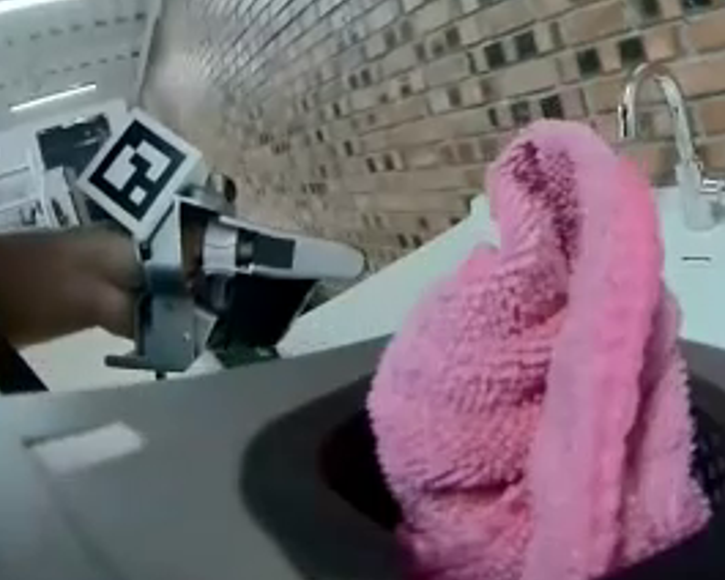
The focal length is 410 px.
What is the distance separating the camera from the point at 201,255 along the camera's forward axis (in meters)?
0.27

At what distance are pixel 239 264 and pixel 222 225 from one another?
0.97 inches

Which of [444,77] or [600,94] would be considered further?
[444,77]

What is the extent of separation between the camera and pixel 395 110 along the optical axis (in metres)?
0.99

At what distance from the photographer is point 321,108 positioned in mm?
1311

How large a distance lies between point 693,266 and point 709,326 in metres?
0.10

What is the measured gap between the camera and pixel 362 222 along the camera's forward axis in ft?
4.74

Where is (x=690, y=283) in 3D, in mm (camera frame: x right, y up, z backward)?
(392, -22, -421)

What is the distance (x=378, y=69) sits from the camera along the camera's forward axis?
968mm

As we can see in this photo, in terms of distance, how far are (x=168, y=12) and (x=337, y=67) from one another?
8.690ft

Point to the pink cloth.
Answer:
[543,370]

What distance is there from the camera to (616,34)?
44.2cm

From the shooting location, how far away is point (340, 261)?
0.27m

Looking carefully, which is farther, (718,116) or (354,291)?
(354,291)

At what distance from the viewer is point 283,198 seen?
2.03m

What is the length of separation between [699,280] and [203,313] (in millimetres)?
514

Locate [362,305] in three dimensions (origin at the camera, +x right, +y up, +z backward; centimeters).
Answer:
(0.0, -2.5, -74.6)

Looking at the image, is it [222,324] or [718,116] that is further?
[718,116]
